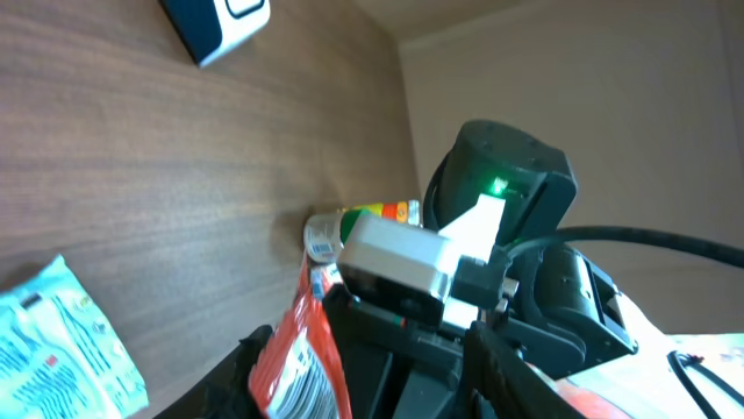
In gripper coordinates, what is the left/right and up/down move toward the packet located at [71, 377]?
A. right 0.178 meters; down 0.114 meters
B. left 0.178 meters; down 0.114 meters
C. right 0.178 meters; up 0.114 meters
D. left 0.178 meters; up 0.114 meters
B
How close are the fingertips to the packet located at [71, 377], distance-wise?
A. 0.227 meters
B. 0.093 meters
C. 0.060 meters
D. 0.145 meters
A
